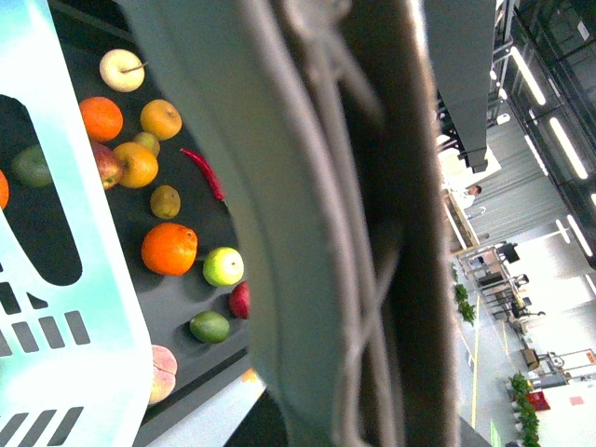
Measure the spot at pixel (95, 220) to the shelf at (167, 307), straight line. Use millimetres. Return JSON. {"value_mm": 454}
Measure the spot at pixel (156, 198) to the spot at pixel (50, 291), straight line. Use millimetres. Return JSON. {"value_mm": 457}
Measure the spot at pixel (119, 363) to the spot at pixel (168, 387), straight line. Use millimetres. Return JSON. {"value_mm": 338}
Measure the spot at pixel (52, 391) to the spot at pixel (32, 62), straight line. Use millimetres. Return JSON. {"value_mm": 179}
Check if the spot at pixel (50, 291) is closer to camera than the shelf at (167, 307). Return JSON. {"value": true}
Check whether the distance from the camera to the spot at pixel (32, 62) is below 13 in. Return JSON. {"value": true}
